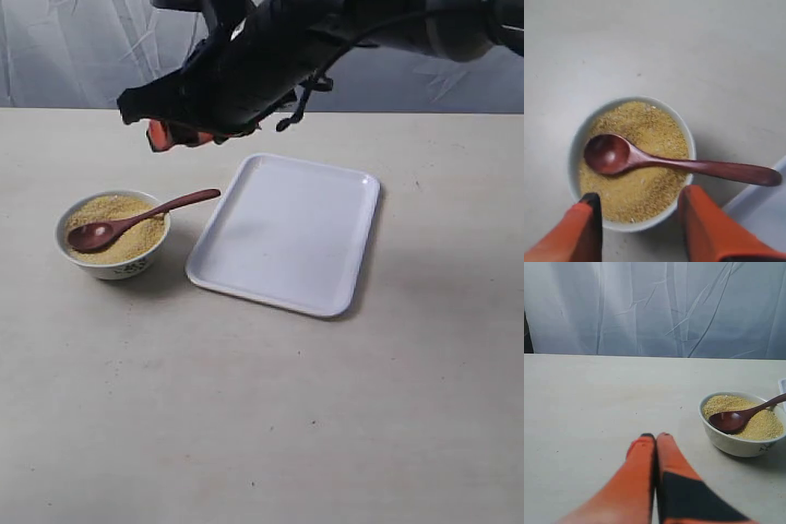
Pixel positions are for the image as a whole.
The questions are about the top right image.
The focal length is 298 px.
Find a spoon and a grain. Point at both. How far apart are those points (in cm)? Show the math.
Spoon: at (688, 164), depth ≈ 24.4 cm
Grain: at (652, 129), depth ≈ 28.1 cm
Difference across the image ≈ 4.0 cm
Depth difference = 28.1 − 24.4 = 3.7 cm
Distance = √(difference across the image² + depth difference²) = √(4.0² + 3.7²) = 5.4 cm
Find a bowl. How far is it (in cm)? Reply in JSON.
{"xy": [575, 151], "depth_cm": 29.0}
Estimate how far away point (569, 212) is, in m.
0.10
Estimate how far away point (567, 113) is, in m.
0.37
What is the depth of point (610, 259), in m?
0.30
